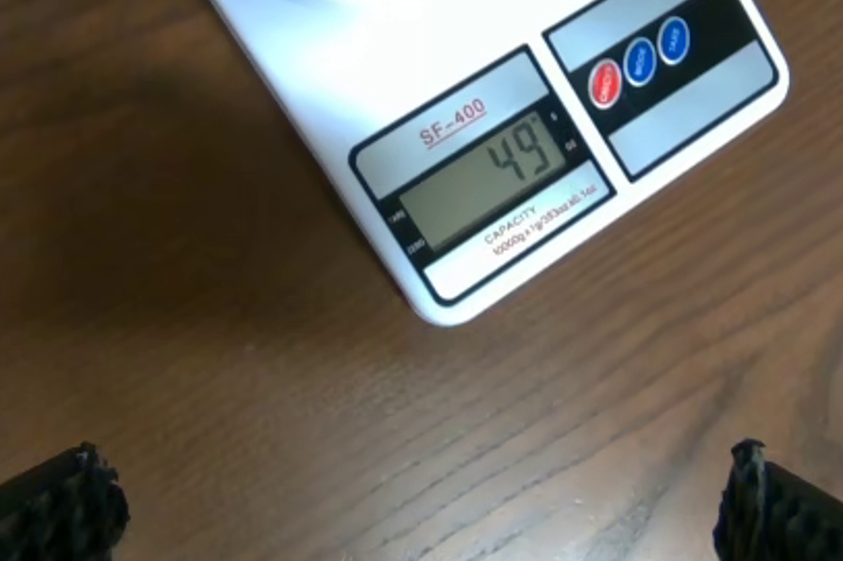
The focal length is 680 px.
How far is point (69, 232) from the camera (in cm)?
20.1
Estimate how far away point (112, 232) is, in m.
0.20
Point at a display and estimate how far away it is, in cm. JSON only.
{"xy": [514, 158], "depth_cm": 20.7}
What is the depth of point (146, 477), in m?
0.20
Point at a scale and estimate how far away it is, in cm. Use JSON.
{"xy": [510, 92], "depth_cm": 20.8}
